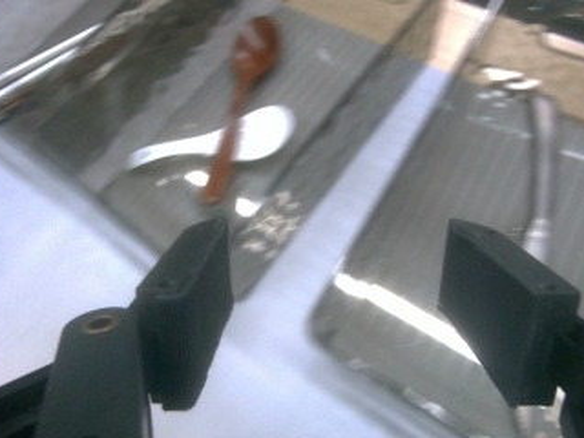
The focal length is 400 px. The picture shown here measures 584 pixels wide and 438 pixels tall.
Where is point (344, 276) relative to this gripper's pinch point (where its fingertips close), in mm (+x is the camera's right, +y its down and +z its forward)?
(23, 31, 150)

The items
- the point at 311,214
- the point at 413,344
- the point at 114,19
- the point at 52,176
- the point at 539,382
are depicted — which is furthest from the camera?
the point at 114,19

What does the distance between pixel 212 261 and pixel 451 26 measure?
13.29 inches

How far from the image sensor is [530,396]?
7.2cm

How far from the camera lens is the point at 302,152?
8.54 inches

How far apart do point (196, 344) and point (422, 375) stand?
0.649 ft

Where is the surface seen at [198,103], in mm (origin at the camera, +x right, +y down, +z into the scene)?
(-79, -97, 335)

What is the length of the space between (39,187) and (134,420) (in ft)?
1.12

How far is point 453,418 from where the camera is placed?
0.22 metres

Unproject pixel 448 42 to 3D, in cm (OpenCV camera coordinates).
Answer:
(13.0, -14.6, 32.5)

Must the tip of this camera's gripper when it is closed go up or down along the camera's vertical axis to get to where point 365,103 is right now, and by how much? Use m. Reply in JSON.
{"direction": "up", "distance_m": 0.081}

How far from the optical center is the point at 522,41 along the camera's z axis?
311 mm

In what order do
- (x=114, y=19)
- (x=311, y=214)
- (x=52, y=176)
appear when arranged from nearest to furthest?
(x=311, y=214) < (x=52, y=176) < (x=114, y=19)

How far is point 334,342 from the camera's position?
24.7 centimetres

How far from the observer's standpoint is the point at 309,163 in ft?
0.76

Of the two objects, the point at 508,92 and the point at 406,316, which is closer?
the point at 406,316

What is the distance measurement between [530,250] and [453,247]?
0.640ft

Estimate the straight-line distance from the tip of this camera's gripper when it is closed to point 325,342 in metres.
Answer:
0.15

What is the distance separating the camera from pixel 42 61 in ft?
1.23

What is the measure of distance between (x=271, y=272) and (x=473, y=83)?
0.703 feet

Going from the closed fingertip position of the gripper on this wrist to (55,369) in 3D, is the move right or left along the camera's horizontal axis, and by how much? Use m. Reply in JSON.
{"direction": "left", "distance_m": 0.044}

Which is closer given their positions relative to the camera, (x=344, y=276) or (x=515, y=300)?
(x=515, y=300)

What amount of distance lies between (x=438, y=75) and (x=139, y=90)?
9.98 inches

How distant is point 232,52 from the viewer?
33.0 centimetres

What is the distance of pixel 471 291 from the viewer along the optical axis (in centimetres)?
8.7

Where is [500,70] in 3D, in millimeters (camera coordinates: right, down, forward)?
(164, -117, 305)

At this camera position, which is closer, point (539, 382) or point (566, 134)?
point (539, 382)
